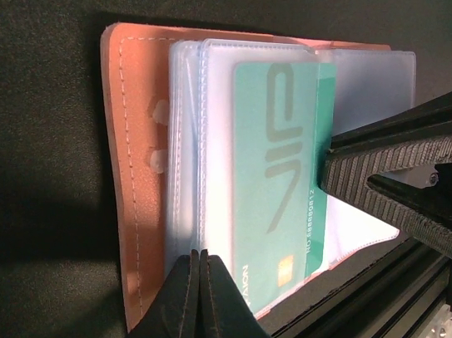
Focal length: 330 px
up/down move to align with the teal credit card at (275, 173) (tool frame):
Up: 2 centimeters
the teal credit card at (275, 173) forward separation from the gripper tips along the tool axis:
2 centimeters
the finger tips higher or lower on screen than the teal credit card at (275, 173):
Lower
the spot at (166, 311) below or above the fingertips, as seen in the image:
Below
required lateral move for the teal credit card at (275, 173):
Right
